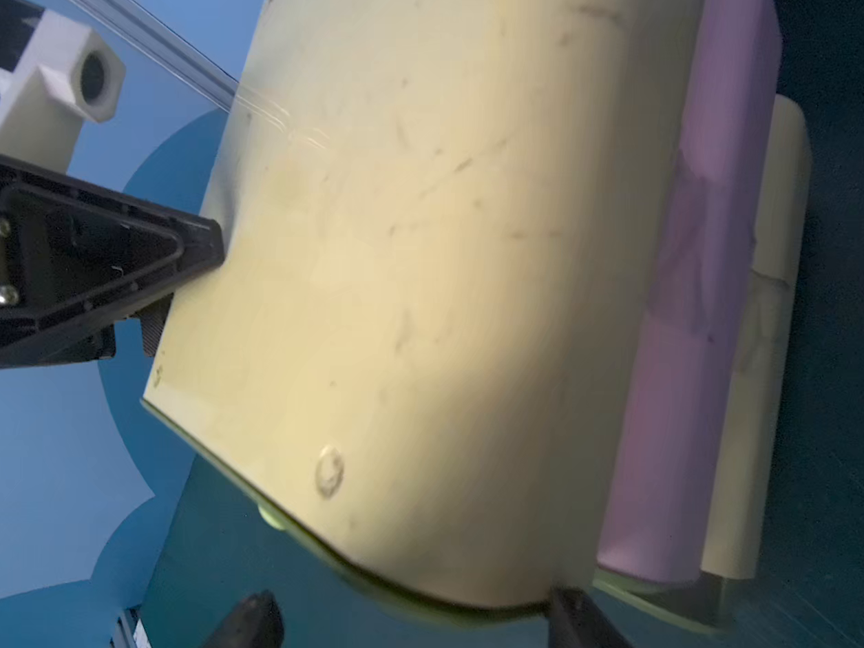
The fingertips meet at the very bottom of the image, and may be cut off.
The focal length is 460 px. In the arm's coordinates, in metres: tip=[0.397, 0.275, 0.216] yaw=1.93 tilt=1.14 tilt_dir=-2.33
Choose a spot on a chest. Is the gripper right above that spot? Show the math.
Chest: pixel (414, 295)
Spot straight below the gripper: (686, 646)
Offset right in the picture ~ 0.015 m (measured parallel to the ground, though from here the point appears left of the landing spot)
Offset up in the picture ~ 0.066 m
Picture right, in the arm's axes = (cos(yaw), sin(yaw)) = (cos(1.93), sin(1.93)) = (-0.352, 0.936)
Picture up, in the arm's axes = (-sin(yaw), cos(yaw)) = (-0.936, -0.352)
Move = offset right * picture right + offset up * picture up = 0.015 * (-0.352, 0.936) + 0.066 * (-0.936, -0.352) = (-0.067, -0.009) m
New position = tip + move = (0.397, 0.275) + (-0.067, -0.009) = (0.330, 0.266) m
Length of the move = sqrt((-0.067)**2 + (-0.009)**2) = 0.068 m
Lined up (within 0.02 m)? 0.068 >= 0.02, so no
